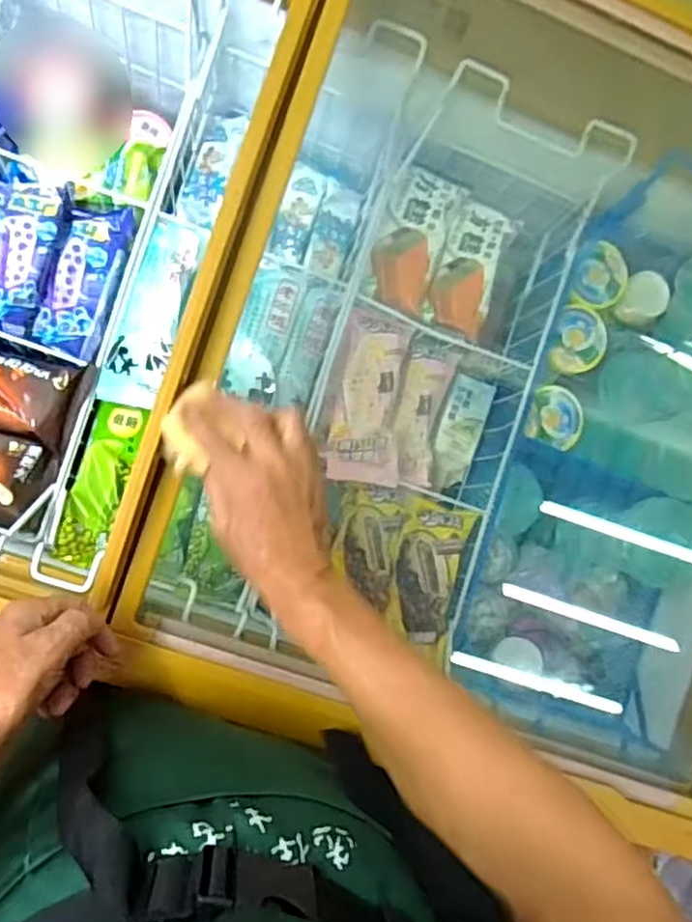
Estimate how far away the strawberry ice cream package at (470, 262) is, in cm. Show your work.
Edge pixels: (493, 208), (446, 329)
Physical size ≈ 14.0 cm
Apparent size = √((493 − 446)² + (329 − 208)²) = 130 px
Focal length ≈ 690 px
Distance = focal length × physical size ÷ apparent size = 690 × 14.0 ÷ 130 = 74.3 cm
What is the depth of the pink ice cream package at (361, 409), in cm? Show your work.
Edge pixels: (372, 311), (358, 483)
Physical size ≈ 17.8 cm
Apparent size = √((372 − 358)² + (483 − 311)²) = 173 px
Distance = focal length × physical size ÷ apparent size = 690 × 17.8 ÷ 173 = 71.0 cm
